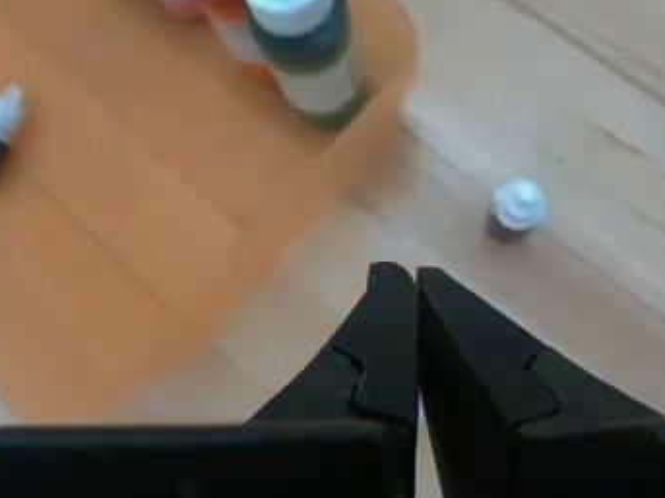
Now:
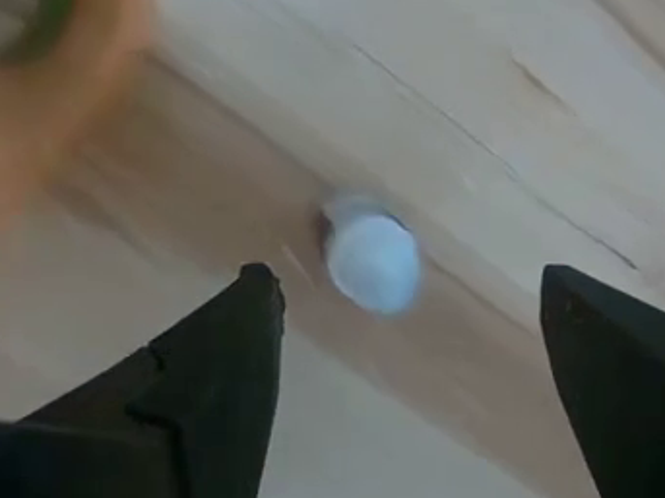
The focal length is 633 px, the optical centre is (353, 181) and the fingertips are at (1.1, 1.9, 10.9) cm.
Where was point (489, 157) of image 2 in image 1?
[593, 184]
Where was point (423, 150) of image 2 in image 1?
[552, 179]
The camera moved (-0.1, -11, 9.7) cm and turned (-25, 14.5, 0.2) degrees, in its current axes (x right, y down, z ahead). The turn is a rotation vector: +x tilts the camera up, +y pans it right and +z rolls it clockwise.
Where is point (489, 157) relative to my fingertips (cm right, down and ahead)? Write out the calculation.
Match in image 1: (593, 184)
Lens distortion: small
With the camera's turn undone = (593, 184) rotated by (25, -14.5, -0.2) degrees = (434, -103)
Shift in y = -103 − 157 = -260 px
Pixels from centre = -103 − 181 = -284 px
Depth = (focal length × move down − pixels from centre × move ahead) ÷ shift = (633 × (-11) − (-284) × 9.7) ÷ (-260) = (-6963 − (-2754.8)) ÷ (-260) = -4208.2 ÷ (-260) = 16.2 cm
Right of the camera = (x − centre x) × depth ÷ focal length = (489 − 353) × 16.2 ÷ 633 = 3.5 cm
Down from the camera = (y − centre y) × depth ÷ focal length = (157 − 181) × 16.2 ÷ 633 = -0.6 cm
From the fingertips = (right, down, depth) − fingertips = (3.5, -0.6, 16.2) − (1.1, 1.9, 10.9) = (2.4, -2.5, 5.3) cm
If I closed now, would that point be between the fingertips? no
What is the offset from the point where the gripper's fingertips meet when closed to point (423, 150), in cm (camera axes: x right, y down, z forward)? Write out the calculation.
Match in image 1: (552, 179)
Lens distortion: small
With the camera's turn undone = (552, 179) rotated by (25, -14.5, -0.2) degrees = (394, -111)
Shift in y = -111 − 150 = -261 px
Pixels from centre = -111 − 181 = -292 px
Depth = (focal length × move down − pixels from centre × move ahead) ÷ shift = (633 × (-11) − (-292) × 9.7) ÷ (-261) = (-6963 − (-2832.4)) ÷ (-261) = -4130.6 ÷ (-261) = 15.8 cm
Right of the camera = (x − centre x) × depth ÷ focal length = (423 − 353) × 15.8 ÷ 633 = 1.7 cm
Down from the camera = (y − centre y) × depth ÷ focal length = (150 − 181) × 15.8 ÷ 633 = -0.8 cm
From the fingertips = (right, down, depth) − fingertips = (1.7, -0.8, 15.8) − (1.1, 1.9, 10.9) = (0.6, -2.7, 4.9) cm
If I closed now, would that point be between the fingertips? no
